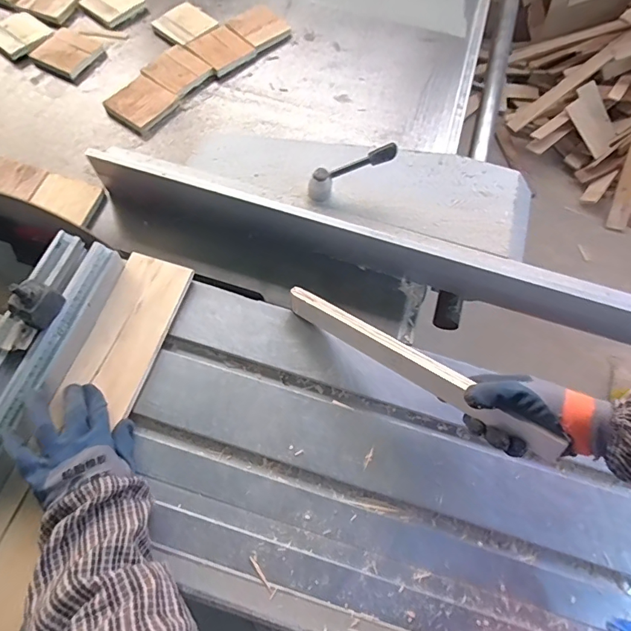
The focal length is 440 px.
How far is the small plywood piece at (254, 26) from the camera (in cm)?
80.0
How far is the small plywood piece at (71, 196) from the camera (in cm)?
65.7
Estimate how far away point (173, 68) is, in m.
0.75
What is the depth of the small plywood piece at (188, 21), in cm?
79.3
